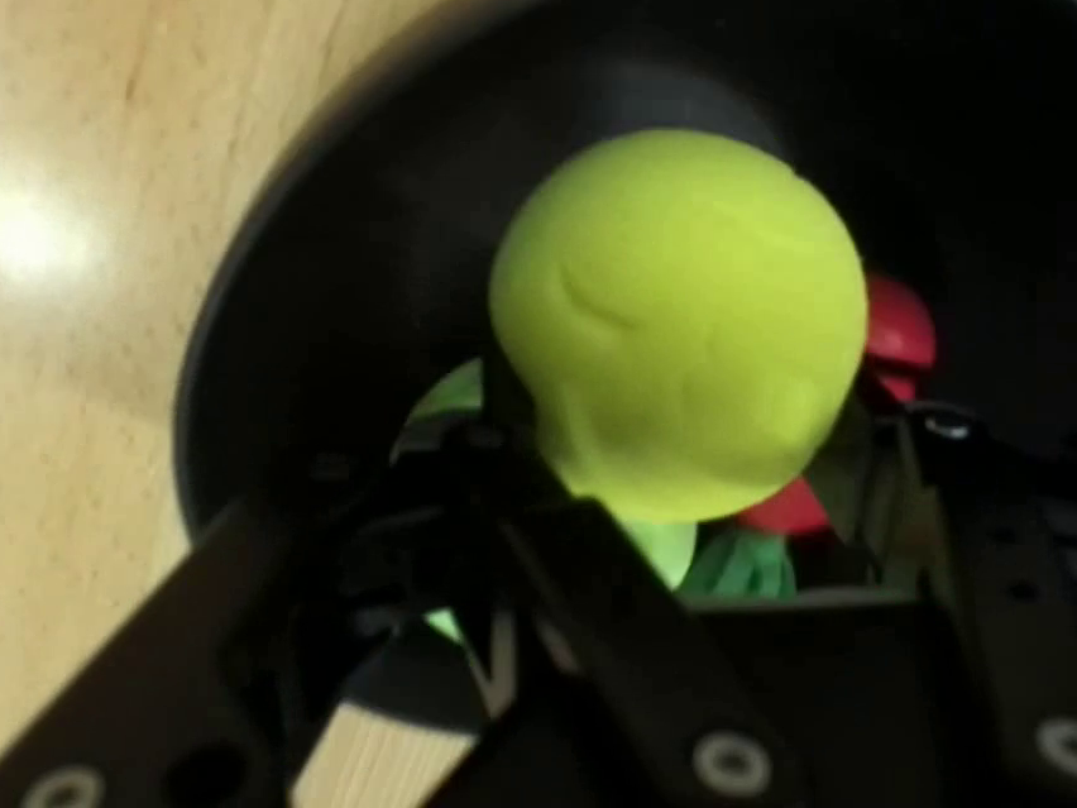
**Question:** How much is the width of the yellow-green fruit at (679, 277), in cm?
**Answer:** About 5.3 cm.

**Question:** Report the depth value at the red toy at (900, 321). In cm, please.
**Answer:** About 19.3 cm.

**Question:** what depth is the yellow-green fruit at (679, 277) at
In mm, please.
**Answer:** About 132 mm.

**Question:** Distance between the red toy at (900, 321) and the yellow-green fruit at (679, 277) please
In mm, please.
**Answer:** About 82 mm.

